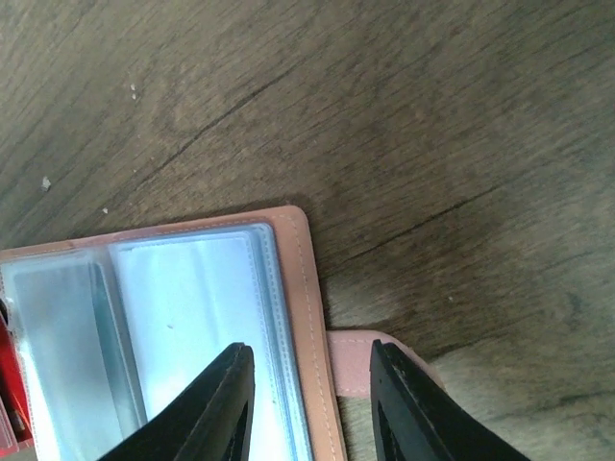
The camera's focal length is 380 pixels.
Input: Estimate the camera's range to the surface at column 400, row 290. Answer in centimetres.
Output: 10.8cm.
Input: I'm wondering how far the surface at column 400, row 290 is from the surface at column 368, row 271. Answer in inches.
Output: 0.4in.
